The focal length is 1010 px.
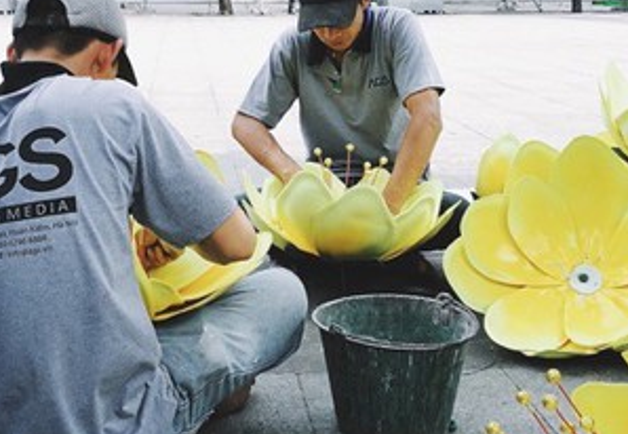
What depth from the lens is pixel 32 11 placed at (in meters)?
2.21

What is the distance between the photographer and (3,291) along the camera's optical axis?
82.1 inches

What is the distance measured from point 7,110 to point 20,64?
132 mm

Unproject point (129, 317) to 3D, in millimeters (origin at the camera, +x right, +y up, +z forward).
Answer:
(-404, -217, 2222)

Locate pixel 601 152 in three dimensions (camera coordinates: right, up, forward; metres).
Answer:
(0.89, 0.20, 3.17)

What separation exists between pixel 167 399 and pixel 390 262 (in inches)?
69.3

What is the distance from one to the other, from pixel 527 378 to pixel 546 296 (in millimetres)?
273

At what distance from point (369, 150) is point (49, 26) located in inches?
86.8

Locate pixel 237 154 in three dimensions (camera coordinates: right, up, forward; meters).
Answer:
(-0.51, 0.41, 6.69)

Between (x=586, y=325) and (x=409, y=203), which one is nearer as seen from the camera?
(x=586, y=325)

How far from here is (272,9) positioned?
29061mm

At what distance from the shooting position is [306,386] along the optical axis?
315cm

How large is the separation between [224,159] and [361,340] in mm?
4047

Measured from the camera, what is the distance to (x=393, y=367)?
260 cm

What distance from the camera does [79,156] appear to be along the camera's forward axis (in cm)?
206

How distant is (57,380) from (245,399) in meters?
0.89

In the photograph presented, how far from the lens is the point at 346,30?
3850mm

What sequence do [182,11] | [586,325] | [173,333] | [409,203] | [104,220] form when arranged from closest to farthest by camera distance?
[104,220] < [173,333] < [586,325] < [409,203] < [182,11]

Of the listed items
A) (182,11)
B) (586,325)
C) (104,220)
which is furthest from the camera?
(182,11)

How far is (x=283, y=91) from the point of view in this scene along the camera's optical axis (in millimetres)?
4143

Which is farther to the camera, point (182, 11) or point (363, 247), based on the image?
point (182, 11)

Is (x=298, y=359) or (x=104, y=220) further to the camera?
(x=298, y=359)

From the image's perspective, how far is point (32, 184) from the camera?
6.71ft
